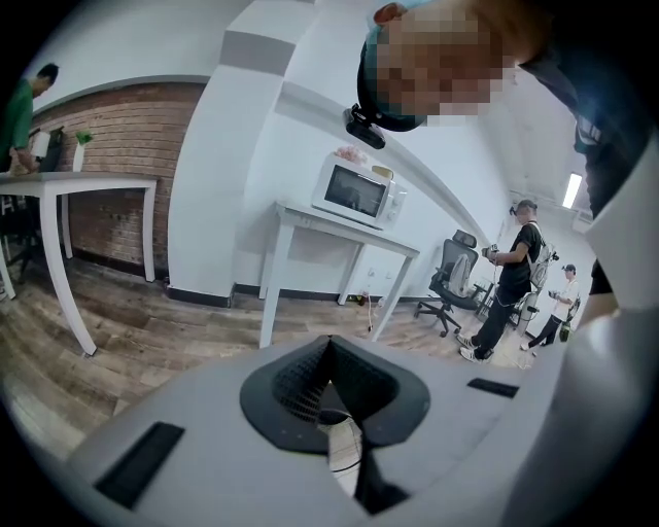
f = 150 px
### For this image, determine the depth of the spot at (204, 199). Give it in centimetres. No need to be exact. Answer in a sentence.
The depth at the spot at (204, 199) is 68 cm.

### Please verify whether the lens is less than 50 cm from the spot at (304, 247).
No.

### Please verify whether the lens is less than 57 cm from the spot at (301, 307).
No.

